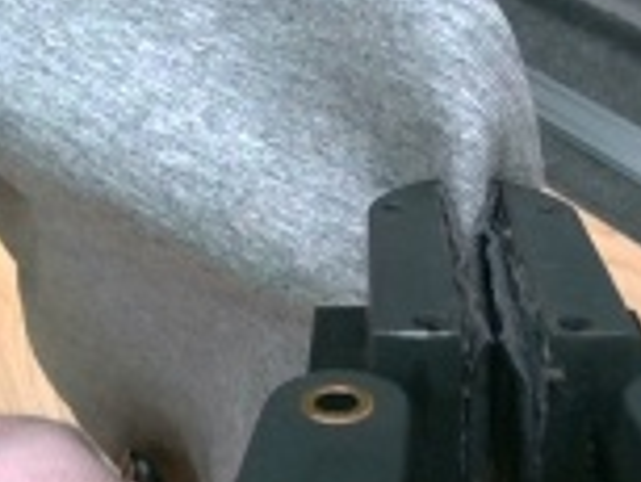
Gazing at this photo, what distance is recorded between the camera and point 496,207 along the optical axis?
0.343ft

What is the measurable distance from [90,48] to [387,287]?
8.5 cm

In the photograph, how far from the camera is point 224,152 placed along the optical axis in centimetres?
12.7

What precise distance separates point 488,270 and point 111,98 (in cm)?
7.2

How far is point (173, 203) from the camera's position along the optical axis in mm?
131

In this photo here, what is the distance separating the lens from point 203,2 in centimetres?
13.8

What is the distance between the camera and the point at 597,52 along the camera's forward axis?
55.52 inches

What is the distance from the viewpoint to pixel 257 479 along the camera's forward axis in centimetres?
6.3

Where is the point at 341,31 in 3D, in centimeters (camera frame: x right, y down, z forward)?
(0.3, -2.7, 11.8)

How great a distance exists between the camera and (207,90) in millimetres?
133

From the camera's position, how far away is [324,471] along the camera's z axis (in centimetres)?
6.3

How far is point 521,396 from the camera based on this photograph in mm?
82

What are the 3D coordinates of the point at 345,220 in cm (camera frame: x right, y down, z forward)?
(0.3, -0.3, 11.6)

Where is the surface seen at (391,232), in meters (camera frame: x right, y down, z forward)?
(0.008, -0.001, 0.095)
